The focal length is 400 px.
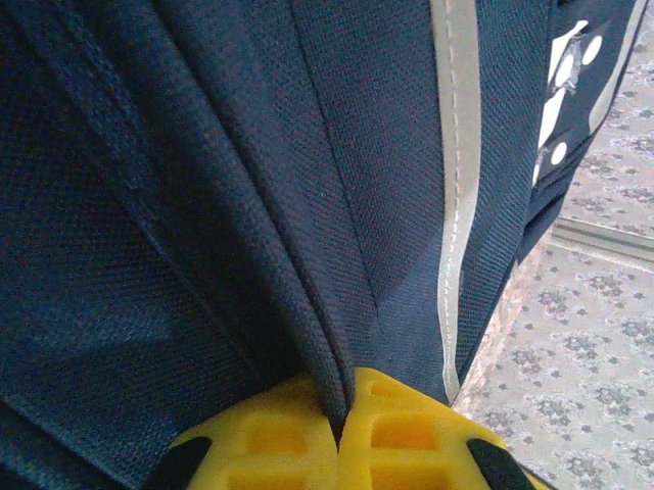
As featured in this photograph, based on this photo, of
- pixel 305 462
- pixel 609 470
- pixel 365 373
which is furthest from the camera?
pixel 609 470

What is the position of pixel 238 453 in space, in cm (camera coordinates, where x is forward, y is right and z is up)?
(5.9, -1.3, -3.1)

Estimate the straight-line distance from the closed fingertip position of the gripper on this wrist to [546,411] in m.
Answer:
0.69

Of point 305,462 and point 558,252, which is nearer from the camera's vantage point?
point 305,462

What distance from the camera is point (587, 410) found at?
61.8cm

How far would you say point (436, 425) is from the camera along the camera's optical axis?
0.07 meters

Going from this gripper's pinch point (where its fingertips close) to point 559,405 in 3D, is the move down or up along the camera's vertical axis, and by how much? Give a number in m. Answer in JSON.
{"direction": "down", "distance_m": 0.222}

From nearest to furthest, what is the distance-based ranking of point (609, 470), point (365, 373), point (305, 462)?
point (305, 462) < point (365, 373) < point (609, 470)

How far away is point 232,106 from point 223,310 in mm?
40

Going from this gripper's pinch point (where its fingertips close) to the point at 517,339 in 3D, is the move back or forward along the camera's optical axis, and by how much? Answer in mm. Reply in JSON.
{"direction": "forward", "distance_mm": 600}

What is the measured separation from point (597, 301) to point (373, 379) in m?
0.74

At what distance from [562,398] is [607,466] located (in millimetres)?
100

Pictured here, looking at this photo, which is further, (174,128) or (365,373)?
(365,373)

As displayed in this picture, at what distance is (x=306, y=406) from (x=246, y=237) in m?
0.03

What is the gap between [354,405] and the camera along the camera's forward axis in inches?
2.88

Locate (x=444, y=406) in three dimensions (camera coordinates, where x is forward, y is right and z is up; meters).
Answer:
(0.072, 0.022, -0.029)

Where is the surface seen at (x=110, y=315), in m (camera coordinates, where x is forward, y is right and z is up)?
(0.072, -0.039, -0.013)

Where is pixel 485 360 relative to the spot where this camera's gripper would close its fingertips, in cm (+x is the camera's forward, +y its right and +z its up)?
(48.3, 23.1, -13.3)

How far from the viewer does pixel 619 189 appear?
575mm

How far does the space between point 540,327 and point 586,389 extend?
0.11 metres

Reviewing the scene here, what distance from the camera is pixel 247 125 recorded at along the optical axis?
0.06m

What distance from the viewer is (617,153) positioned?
51.8 centimetres

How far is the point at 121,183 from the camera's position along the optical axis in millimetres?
62

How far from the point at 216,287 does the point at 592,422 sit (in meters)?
0.73

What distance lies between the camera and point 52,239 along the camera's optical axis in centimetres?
6.1

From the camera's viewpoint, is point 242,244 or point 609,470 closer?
point 242,244

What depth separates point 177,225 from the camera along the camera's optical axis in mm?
68
